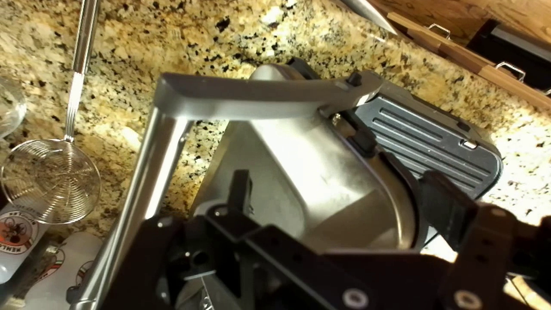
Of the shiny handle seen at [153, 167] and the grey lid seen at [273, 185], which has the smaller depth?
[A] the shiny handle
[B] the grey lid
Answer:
[A] the shiny handle
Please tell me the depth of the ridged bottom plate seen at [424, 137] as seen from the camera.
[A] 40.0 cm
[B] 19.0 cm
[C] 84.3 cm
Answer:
[A] 40.0 cm
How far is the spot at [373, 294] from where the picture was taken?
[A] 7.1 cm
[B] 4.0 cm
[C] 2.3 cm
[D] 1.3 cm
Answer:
[A] 7.1 cm
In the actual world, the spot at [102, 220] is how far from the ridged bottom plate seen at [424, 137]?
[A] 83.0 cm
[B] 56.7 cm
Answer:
[B] 56.7 cm
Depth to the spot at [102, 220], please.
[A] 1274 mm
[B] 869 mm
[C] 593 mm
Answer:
[C] 593 mm
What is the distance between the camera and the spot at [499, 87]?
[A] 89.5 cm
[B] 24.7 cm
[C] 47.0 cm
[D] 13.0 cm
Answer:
[C] 47.0 cm
